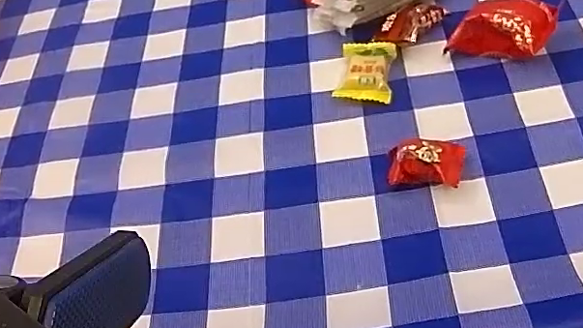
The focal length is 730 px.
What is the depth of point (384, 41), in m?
0.430
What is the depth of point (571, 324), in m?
0.275
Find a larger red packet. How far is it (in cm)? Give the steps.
Location: (502, 26)
Opposite edges: (457, 25), (555, 30)
Size in pixels = sqrt((555 - 457)^2 + (30 - 25)^2) = 98 px
Actual size: about 5.6 cm
Depth = focal length * actual size / size in pixels = 730 * 5.6 / 98 = 41.7 cm
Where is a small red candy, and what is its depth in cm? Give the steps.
Location: (424, 162)
Opposite edges: (388, 163), (465, 163)
Size in pixels = 465 - 388 = 77 px
Actual size: about 3.8 cm
Depth = focal length * actual size / size in pixels = 730 * 3.8 / 77 = 36.0 cm
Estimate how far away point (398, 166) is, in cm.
35.0
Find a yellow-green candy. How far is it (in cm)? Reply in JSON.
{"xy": [366, 73], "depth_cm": 40.7}
